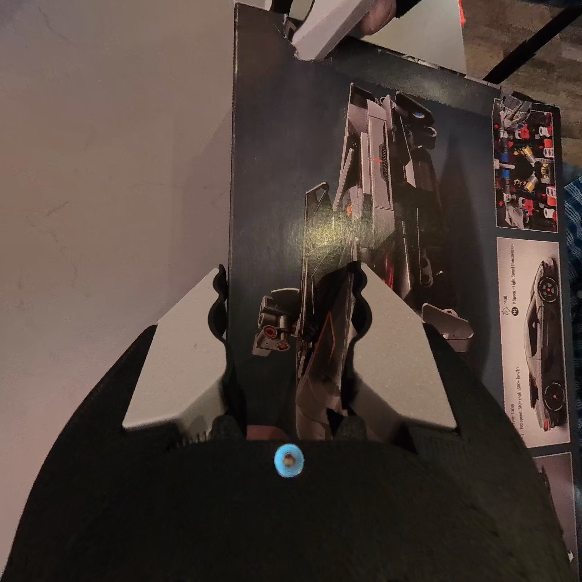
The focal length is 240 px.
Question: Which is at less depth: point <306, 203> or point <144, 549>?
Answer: Point <144, 549>

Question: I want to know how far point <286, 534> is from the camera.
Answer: 4.0 cm

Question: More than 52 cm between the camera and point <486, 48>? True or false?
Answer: True

